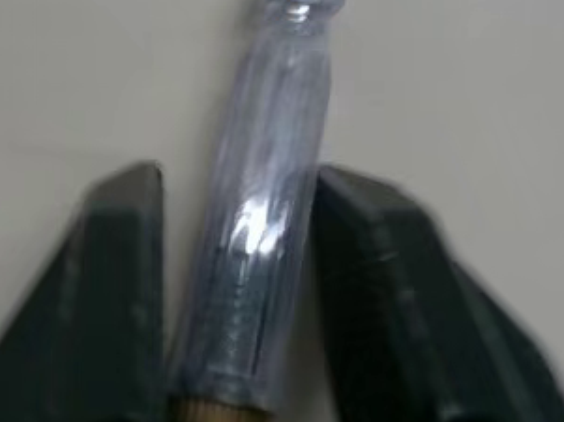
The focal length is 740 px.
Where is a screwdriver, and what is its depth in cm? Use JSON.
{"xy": [248, 261], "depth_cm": 9.1}
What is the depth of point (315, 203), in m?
0.095
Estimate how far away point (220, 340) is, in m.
0.088
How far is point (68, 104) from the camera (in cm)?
10.3
